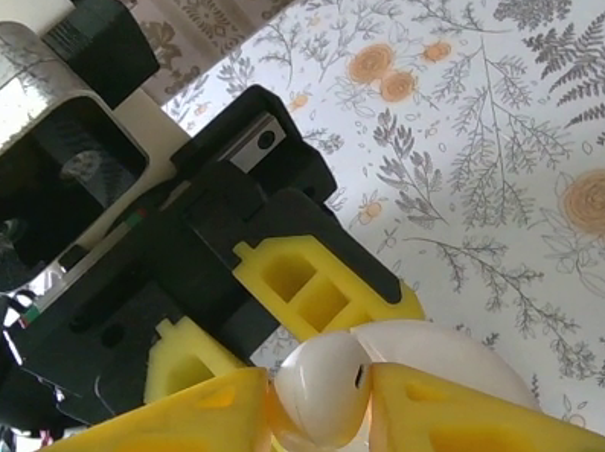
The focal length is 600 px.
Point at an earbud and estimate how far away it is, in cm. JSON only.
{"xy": [323, 382], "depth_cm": 8.1}
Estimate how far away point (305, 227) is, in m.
0.142
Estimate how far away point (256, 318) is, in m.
0.172
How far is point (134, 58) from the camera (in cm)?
12.3
